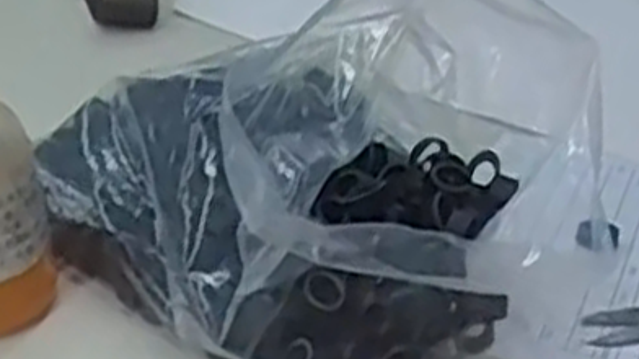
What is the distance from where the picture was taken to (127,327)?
53.2cm

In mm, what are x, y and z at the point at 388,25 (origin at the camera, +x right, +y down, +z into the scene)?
(31, -70, 527)

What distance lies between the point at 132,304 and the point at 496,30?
0.206 metres

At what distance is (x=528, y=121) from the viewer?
1.792 feet

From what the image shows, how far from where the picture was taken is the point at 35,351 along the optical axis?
20.41 inches

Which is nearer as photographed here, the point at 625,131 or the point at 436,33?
the point at 436,33

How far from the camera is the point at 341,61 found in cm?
54.7

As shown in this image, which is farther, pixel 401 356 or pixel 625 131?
pixel 625 131

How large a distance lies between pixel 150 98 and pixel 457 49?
0.156 m

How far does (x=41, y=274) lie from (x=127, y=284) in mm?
39

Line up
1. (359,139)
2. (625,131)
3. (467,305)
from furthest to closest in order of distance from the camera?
(625,131) > (359,139) > (467,305)

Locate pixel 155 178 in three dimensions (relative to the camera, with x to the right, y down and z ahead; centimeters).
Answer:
(-7.5, 0.0, 54.0)

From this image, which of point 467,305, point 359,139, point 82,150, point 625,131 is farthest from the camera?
point 625,131

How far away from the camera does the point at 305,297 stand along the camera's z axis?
0.481 meters

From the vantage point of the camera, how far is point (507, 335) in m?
0.530

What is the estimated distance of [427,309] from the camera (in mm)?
477

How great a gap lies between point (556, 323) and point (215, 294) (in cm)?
16.3

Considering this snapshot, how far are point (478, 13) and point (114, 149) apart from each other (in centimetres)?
19.1

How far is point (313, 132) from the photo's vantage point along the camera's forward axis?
1.684ft

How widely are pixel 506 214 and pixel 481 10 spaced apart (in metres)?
0.089

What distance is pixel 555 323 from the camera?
53.9cm

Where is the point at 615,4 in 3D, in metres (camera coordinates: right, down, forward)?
(0.203, -0.120, 0.793)

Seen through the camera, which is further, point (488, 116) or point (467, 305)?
point (488, 116)
